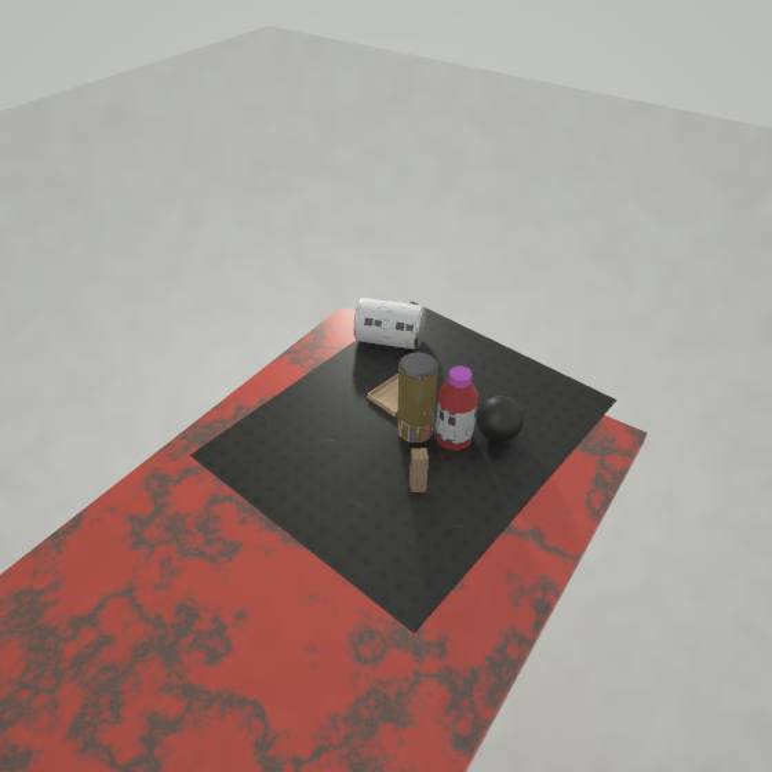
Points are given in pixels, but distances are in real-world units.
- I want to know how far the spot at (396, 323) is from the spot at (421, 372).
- 22.2 centimetres
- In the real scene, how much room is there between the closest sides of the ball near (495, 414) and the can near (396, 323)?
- 17.8 centimetres
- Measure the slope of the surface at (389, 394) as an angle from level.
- 2°
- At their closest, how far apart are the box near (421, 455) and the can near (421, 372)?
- 6.6 centimetres
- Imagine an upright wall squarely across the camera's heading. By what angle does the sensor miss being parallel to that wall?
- 42°
